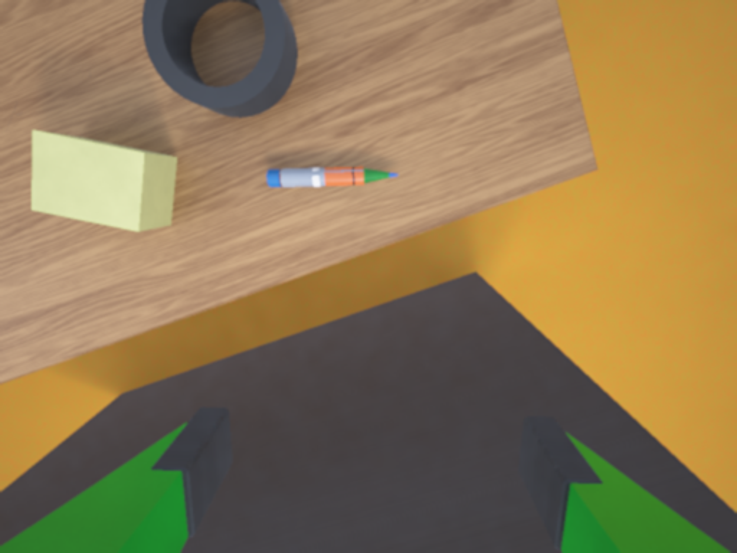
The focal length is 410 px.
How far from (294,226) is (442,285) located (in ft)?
3.19

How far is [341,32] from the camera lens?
1.120 ft

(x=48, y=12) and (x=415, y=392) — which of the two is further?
(x=415, y=392)

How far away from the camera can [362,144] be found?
1.184 ft

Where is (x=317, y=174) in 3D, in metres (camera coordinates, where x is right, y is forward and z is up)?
(-0.044, 0.352, 0.087)

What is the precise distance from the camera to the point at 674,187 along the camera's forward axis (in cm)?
124.4

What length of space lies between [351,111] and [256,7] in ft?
0.36

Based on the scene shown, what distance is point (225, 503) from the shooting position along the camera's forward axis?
0.62m

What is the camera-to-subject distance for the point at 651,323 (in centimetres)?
133.9

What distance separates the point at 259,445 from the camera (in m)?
0.75

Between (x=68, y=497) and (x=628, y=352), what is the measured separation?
1.58 metres

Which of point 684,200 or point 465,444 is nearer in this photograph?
point 465,444

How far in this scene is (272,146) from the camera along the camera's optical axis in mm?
363

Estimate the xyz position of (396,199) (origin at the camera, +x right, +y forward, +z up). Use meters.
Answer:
(0.025, 0.370, 0.070)

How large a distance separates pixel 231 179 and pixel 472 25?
9.59 inches

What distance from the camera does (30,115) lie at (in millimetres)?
364

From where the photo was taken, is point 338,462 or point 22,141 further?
point 338,462
